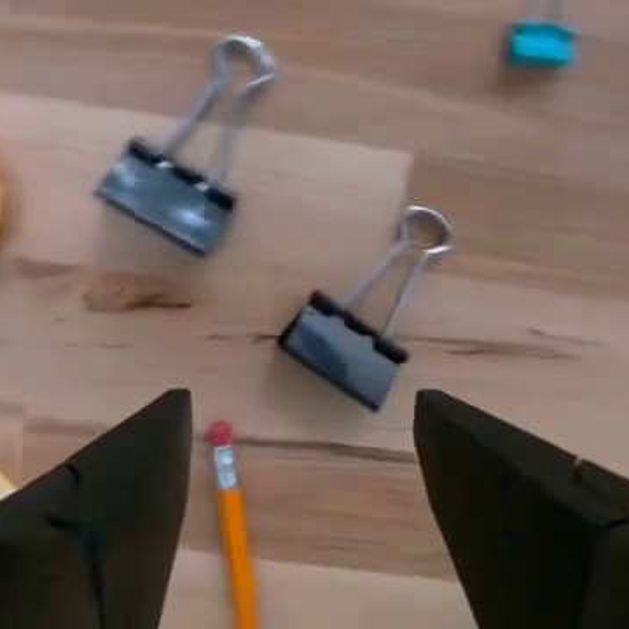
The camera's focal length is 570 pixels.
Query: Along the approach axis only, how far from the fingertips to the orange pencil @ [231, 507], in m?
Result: Roughly 0.048 m ahead of the tips.
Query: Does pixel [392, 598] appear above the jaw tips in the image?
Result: No.
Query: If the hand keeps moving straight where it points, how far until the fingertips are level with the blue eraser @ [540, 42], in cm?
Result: 6.3 cm forward.
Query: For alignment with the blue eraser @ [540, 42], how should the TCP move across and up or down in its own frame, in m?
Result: The in-plane displacement from the gripper axis to the blue eraser @ [540, 42] amounts to 0.062 m to the right and 0.070 m up.
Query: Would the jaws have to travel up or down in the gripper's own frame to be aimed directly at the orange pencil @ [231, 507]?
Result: For pointing at the orange pencil @ [231, 507], the required vertical shift in the gripper's frame is down.
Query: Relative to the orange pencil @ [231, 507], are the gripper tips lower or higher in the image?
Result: In the image, the gripper tips appear higher than the orange pencil @ [231, 507].
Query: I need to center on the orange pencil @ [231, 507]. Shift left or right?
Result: left
